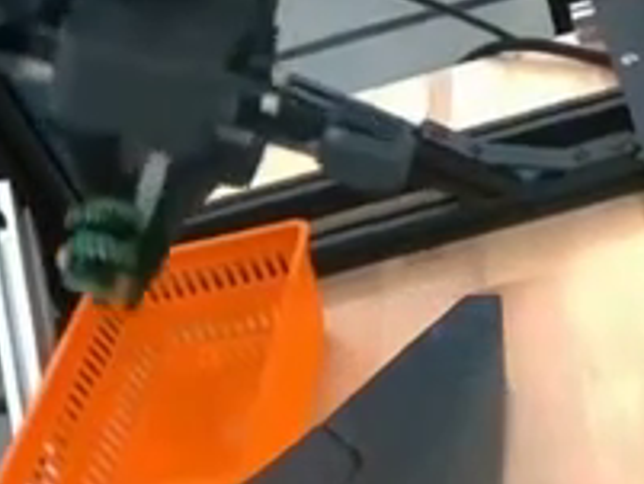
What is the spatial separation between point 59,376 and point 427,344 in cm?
42.5

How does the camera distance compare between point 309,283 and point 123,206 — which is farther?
point 309,283

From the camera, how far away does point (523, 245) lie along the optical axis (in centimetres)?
52.4

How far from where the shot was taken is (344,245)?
0.561 meters

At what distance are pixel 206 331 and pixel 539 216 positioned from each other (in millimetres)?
178

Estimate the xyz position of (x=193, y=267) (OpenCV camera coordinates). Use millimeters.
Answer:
(-60, 12, 537)

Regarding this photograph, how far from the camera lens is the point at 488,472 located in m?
0.084

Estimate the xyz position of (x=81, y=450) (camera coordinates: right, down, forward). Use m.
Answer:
(-0.101, 0.090, 0.490)

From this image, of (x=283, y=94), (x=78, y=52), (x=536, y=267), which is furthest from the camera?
(x=536, y=267)

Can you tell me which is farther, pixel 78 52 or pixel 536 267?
pixel 536 267

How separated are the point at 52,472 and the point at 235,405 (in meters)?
0.083

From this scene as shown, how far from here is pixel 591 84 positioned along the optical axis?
612mm

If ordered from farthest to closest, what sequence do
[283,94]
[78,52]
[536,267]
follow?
[536,267]
[283,94]
[78,52]

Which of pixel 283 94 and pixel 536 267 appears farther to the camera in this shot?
pixel 536 267

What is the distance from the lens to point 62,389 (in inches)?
19.45

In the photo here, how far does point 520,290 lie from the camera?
500 mm

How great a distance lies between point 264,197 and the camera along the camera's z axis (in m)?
0.611

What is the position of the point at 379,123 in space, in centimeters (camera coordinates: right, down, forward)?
(2.2, -4.3, 37.9)

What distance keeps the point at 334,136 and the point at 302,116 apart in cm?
1.4

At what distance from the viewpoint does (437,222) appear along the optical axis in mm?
546

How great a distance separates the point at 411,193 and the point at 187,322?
13.3cm

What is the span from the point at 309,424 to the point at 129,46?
0.223 meters

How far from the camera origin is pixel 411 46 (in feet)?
8.676
